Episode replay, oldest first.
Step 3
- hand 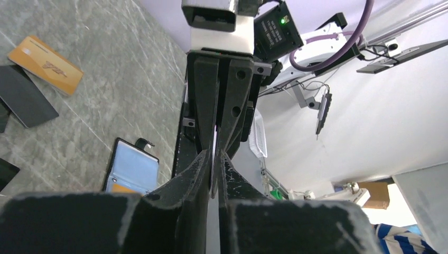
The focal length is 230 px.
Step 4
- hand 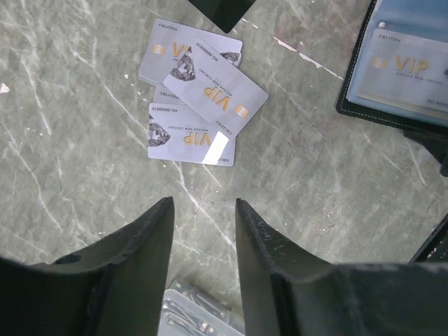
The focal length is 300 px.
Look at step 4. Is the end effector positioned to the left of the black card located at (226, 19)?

Yes.

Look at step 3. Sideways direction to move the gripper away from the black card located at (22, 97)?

Right.

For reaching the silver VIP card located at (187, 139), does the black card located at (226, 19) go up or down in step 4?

Down.

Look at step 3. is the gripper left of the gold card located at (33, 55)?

No.

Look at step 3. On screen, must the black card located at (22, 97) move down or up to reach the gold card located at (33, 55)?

Up.

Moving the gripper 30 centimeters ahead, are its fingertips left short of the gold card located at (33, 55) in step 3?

No.

